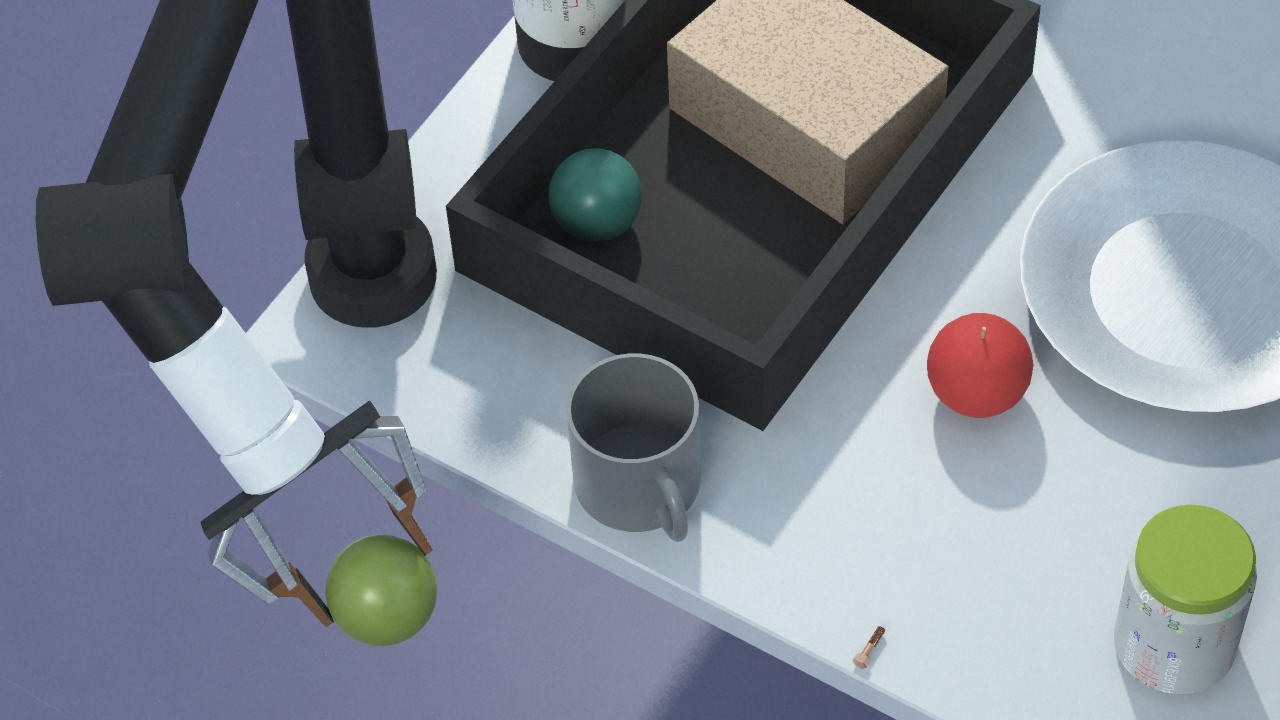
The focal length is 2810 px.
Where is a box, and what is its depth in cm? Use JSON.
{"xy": [806, 93], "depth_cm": 199.6}
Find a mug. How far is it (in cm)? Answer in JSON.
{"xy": [635, 426], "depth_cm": 192.5}
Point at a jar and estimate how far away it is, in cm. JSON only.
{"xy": [1185, 599], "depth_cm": 170.6}
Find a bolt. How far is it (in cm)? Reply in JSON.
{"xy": [868, 649], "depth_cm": 181.5}
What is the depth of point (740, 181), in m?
2.05
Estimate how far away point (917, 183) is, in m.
1.98
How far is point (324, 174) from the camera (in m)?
1.89
